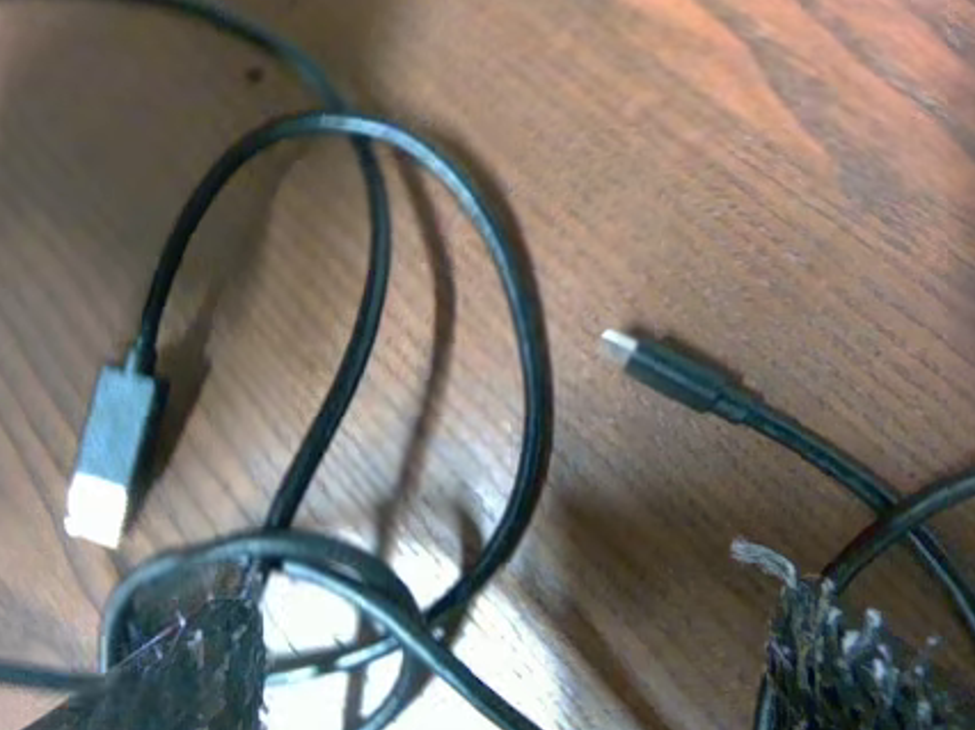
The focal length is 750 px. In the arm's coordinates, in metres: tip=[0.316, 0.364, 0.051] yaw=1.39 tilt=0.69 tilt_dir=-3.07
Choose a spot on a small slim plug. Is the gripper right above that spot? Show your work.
Small slim plug: at (658, 371)
Spot straight below the gripper: (557, 624)
Error right in the picture ≈ 0.021 m
Error up in the picture ≈ 0.050 m
Picture right, in the arm's axes = (cos(yaw), sin(yaw)) = (cos(1.39), sin(1.39)) = (0.180, 0.984)
Picture up, in the arm's axes = (-sin(yaw), cos(yaw)) = (-0.984, 0.180)
Move = error right × picture right + error up × picture up = 0.021 × (0.180, 0.984) + 0.050 × (-0.984, 0.180) = (-0.045, 0.030) m
Goal = tip + move = (0.316, 0.364) + (-0.045, 0.030) = (0.271, 0.394) m
Length of the move = √((-0.045)² + 0.030²) = 0.054 m
Lined up (within 0.02 m)? 0.054 ≥ 0.02, so no
